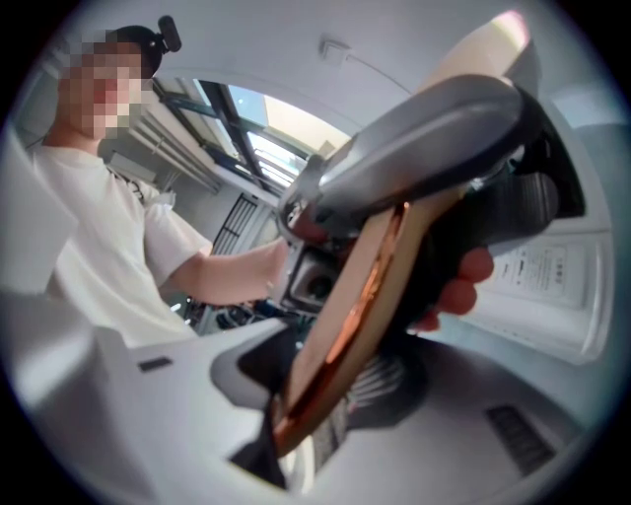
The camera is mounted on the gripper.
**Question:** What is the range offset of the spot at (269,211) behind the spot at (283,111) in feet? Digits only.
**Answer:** 14.0

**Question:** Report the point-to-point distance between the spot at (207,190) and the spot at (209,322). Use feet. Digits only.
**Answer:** 16.9

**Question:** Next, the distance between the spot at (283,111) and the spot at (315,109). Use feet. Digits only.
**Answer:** 2.7

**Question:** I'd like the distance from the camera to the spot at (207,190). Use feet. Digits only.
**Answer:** 16.5

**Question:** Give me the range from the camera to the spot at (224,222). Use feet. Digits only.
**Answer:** 17.0

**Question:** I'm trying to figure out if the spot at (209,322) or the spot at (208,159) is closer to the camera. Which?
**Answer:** spot at (208,159)

